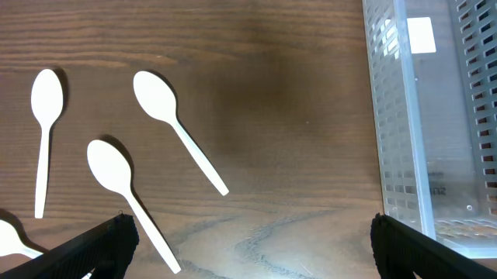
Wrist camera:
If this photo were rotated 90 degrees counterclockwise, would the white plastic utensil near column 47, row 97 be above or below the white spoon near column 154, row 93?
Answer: Below.
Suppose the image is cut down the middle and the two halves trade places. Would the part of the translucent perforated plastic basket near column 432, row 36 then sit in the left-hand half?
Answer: Yes.
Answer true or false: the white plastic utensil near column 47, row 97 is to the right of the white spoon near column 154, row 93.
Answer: False.
